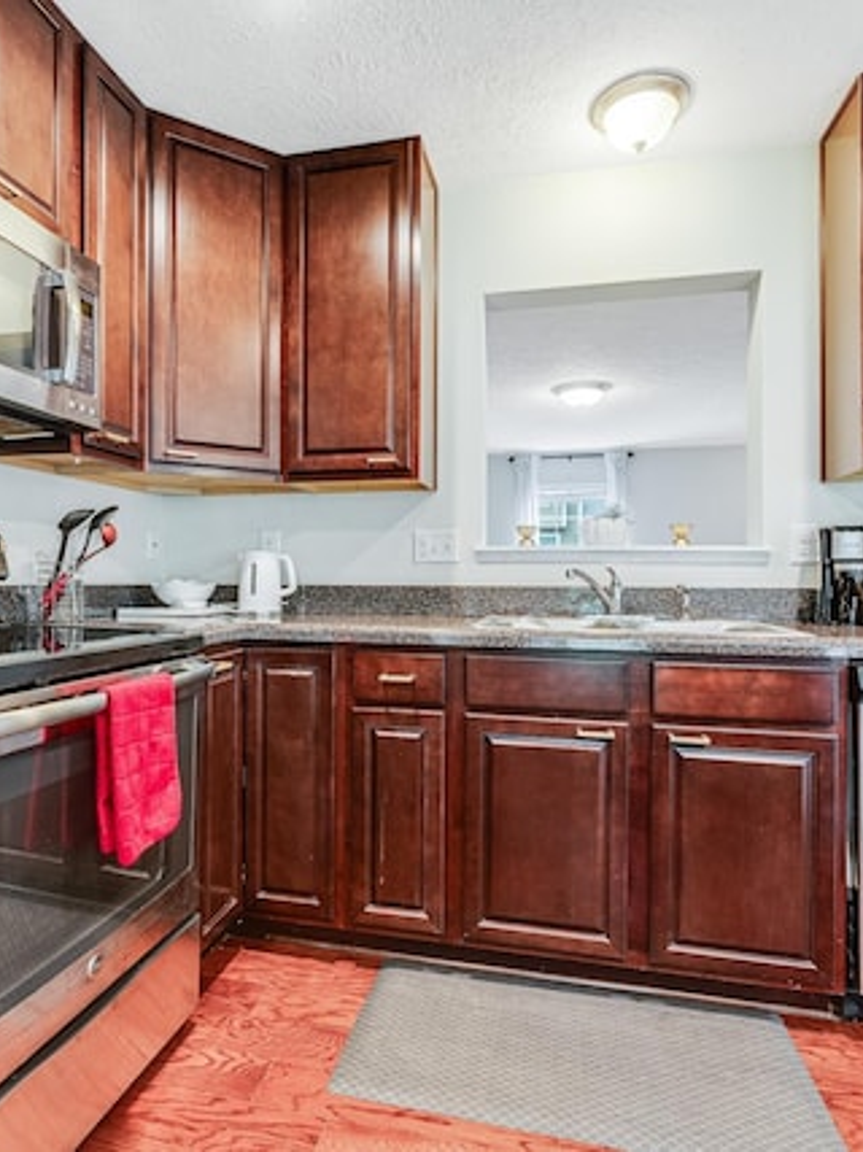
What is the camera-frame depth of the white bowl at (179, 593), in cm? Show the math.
Opposite edges: (151, 587), (216, 587)
Physical size across the view ≈ 21.3 cm
Size in the image = 216 − 151 = 65 px
Focal length ≈ 740 px
Depth = focal length × physical size ÷ size in the image = 740 × 21.3 ÷ 65 = 242.5 cm
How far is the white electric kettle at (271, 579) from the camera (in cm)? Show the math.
Opposite edges: (267, 549), (267, 617)
Physical size across the view ≈ 21.6 cm
Size in the image = 617 − 549 = 68 px
Depth = focal length × physical size ÷ size in the image = 740 × 21.6 ÷ 68 = 235.1 cm
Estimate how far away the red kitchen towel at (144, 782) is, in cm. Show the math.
Opposite edges: (127, 678), (137, 863)
Physical size across the view ≈ 33.9 cm
Size in the image = √((137 − 127)² + (863 − 678)²) = 185 px
Depth = focal length × physical size ÷ size in the image = 740 × 33.9 ÷ 185 = 135.6 cm
